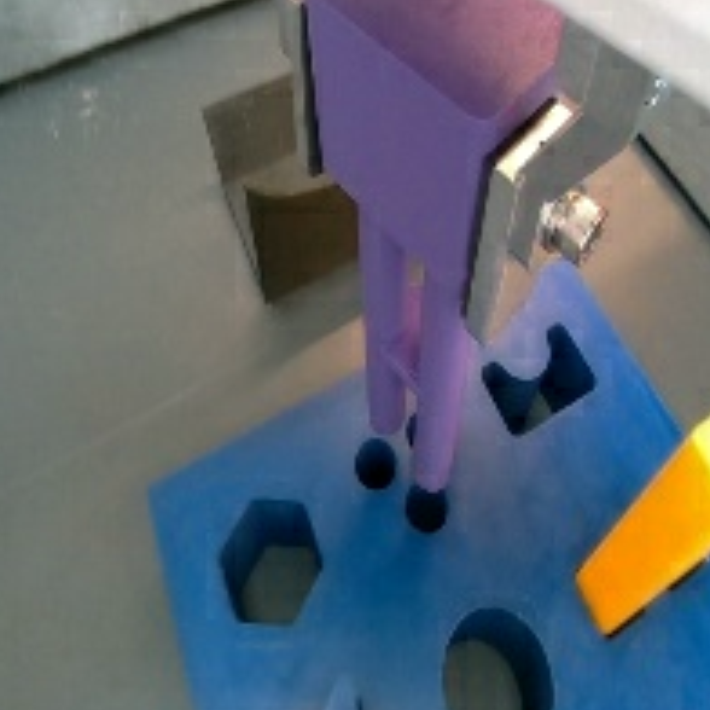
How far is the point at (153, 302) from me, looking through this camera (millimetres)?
352 mm
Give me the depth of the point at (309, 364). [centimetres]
33 cm
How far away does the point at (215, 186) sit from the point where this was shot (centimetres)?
39 cm
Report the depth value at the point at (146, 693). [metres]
0.26 m
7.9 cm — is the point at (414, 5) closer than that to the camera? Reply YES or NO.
NO
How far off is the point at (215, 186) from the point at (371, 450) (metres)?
0.20 m
